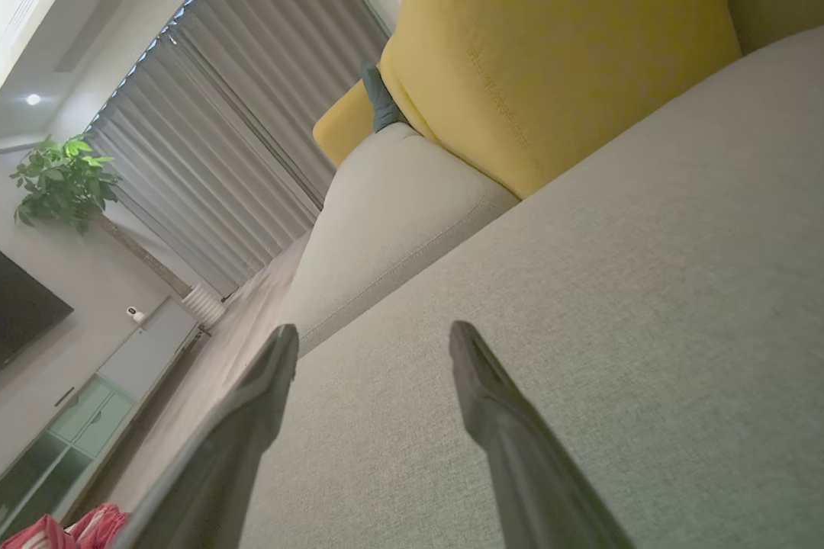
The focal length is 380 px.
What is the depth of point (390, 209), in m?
0.813
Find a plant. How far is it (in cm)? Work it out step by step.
Location: (64, 179)
Edge pixels: (25, 224), (96, 152)
Span in the image = sqrt((96 - 25)^2 + (224 - 152)^2) = 101 px
Actual span ≈ 81.8 cm
Distance from the camera = focal length * actual span / span in the image = 380 * 81.8 / 101 = 307.8 cm
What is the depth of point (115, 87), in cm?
333.9
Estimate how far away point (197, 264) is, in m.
4.186
